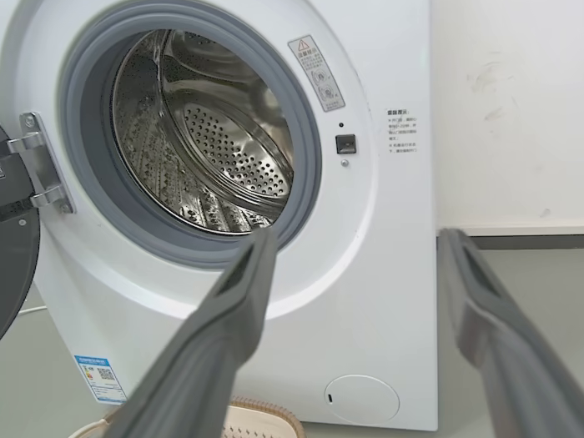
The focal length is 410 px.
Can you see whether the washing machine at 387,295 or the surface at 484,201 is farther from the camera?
The surface at 484,201.
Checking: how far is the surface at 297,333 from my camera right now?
58.5 centimetres.
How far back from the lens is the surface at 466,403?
66.9 centimetres.
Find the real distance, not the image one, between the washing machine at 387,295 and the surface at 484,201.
64.4 centimetres.
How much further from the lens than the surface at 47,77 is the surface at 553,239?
45.4 centimetres.
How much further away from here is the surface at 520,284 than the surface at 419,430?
26.2 centimetres.
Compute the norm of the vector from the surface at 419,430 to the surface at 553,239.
66.2 centimetres.
